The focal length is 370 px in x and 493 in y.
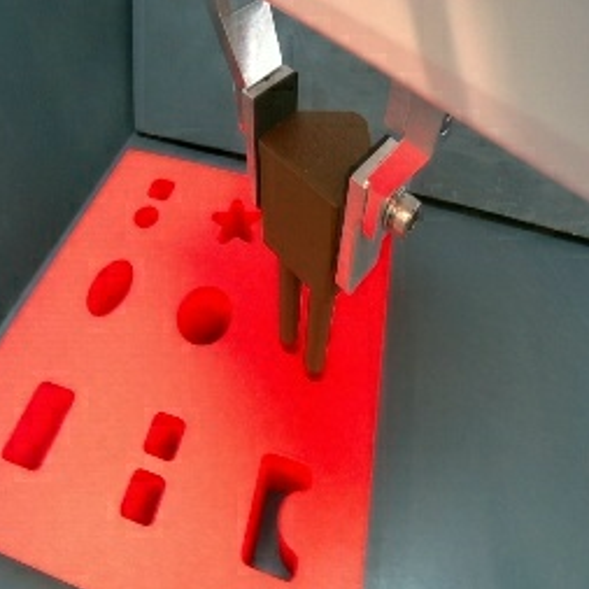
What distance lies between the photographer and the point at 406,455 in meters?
0.244

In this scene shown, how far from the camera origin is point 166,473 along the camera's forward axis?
0.185 meters

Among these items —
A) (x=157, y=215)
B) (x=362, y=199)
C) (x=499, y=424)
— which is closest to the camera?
(x=362, y=199)

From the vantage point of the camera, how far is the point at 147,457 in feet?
0.619

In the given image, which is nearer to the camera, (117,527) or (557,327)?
(117,527)

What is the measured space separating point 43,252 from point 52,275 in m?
0.088

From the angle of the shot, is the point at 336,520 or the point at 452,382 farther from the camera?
the point at 452,382

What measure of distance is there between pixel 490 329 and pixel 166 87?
1.178 feet

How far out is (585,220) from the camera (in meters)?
0.329

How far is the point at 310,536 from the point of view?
0.570 ft

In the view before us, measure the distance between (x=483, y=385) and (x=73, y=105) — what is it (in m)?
0.394

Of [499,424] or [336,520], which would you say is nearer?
[336,520]

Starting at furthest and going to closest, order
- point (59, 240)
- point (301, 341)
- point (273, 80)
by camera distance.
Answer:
point (59, 240)
point (301, 341)
point (273, 80)

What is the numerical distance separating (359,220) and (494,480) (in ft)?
0.653

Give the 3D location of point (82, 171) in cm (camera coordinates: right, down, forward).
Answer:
(-20.5, -9.0, 34.6)

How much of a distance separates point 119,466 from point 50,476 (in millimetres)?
35

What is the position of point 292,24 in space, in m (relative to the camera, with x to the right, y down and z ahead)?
(-0.002, -0.198, 0.356)

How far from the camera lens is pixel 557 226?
33.8cm

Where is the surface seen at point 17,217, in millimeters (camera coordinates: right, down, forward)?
(-225, -47, 289)

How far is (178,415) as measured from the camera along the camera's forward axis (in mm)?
200

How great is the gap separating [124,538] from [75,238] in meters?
0.169

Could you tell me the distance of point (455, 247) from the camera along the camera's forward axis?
1.100 ft

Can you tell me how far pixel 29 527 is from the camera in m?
0.171
